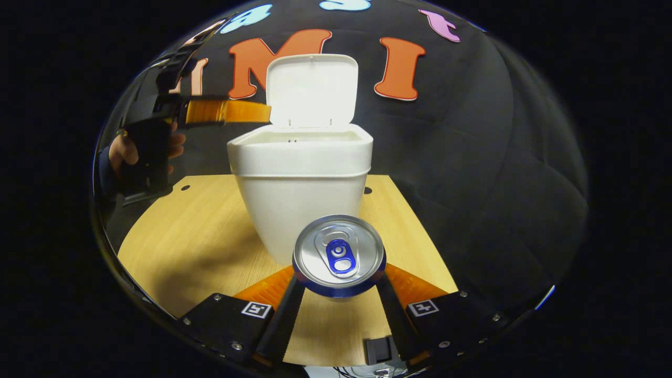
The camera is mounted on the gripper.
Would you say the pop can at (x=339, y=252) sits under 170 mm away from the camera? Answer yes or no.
Yes
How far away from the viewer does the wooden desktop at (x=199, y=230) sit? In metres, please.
It's roughly 0.330 m from the lens.
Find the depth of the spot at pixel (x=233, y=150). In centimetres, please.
That's 16.8 cm.
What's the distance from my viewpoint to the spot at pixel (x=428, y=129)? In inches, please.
About 19.8 in.
